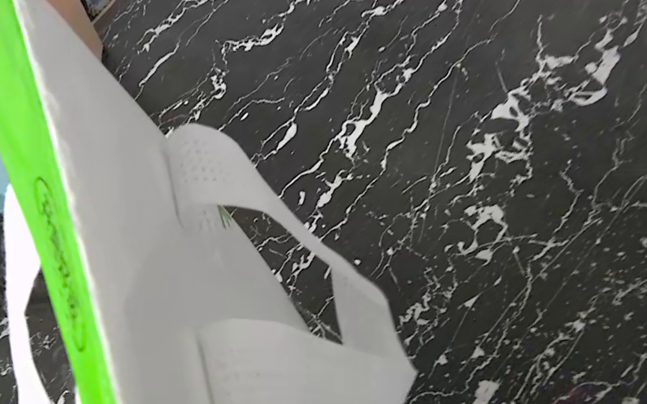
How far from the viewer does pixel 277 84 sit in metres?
0.482

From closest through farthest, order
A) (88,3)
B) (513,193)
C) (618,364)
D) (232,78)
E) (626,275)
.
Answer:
(618,364) < (626,275) < (513,193) < (232,78) < (88,3)

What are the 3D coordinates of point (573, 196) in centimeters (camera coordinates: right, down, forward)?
(16.1, 0.0, 34.5)

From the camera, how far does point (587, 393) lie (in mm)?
279

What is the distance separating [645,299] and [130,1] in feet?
1.955

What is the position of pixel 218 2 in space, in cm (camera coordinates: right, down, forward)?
(-11.5, -19.2, 57.4)

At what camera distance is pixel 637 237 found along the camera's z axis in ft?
1.047

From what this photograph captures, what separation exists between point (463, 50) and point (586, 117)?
0.362ft

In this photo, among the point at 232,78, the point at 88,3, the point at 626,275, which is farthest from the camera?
the point at 88,3

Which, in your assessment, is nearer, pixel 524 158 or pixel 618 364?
pixel 618 364

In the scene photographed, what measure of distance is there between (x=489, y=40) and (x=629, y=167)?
14.7 cm

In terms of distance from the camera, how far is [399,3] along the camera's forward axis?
489 millimetres

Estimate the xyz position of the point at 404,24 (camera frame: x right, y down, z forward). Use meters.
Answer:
(0.067, -0.138, 0.473)

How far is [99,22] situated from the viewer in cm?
63.0

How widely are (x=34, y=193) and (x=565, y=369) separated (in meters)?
0.288

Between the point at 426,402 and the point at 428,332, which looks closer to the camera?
the point at 426,402

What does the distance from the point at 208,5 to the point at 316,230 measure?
1.018 feet

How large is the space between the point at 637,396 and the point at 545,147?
0.541 feet

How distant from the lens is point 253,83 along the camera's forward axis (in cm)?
49.3

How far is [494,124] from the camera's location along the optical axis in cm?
39.2

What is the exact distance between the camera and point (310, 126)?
1.455ft

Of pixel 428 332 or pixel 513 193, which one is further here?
pixel 513 193

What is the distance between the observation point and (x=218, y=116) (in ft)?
1.586
